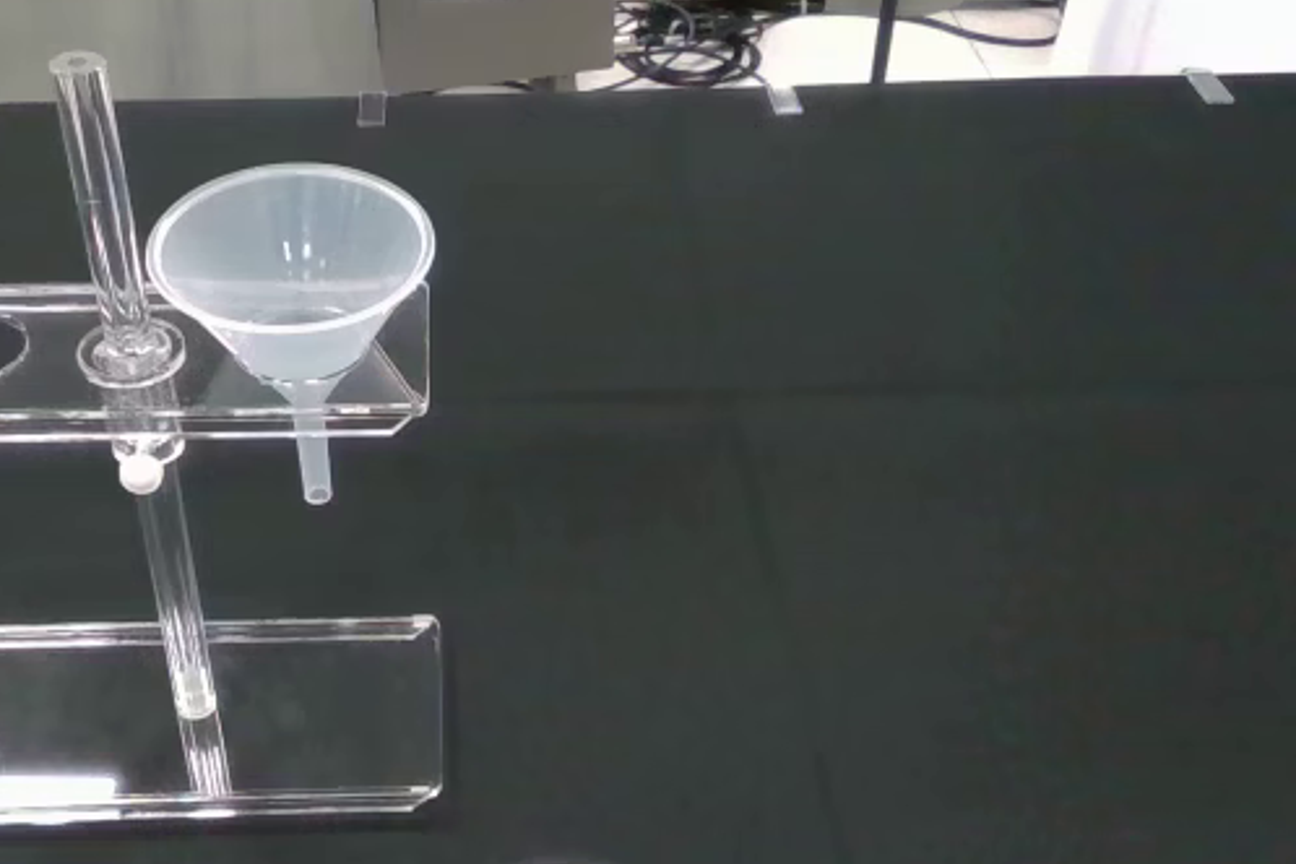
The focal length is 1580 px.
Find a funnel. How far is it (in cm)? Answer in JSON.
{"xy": [290, 282], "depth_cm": 53.1}
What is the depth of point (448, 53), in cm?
190.7
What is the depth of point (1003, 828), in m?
0.608
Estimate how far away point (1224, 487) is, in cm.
75.9
